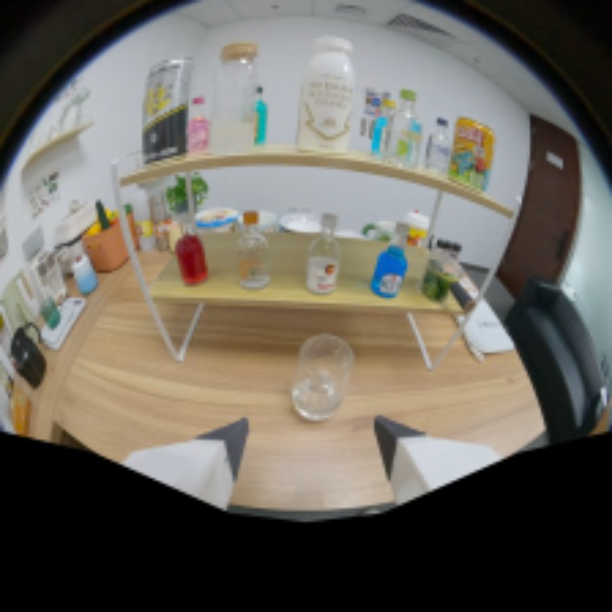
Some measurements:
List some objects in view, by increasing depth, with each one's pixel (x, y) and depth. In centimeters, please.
1. clear glass bottle: [405, 137], 17.5 cm
2. pink bottle: [200, 129], 24.1 cm
3. clear glass bottle: [260, 118], 24.2 cm
4. clear drinking glass: [321, 381], 24.3 cm
5. clear glass bottle: [438, 146], 24.5 cm
6. clear glass bottle: [252, 249], 26.3 cm
7. red liquid bottle: [189, 252], 26.5 cm
8. clear glass bottle: [323, 255], 26.5 cm
9. blue bottle: [389, 274], 28.3 cm
10. two-tier wooden shelf: [288, 252], 38.0 cm

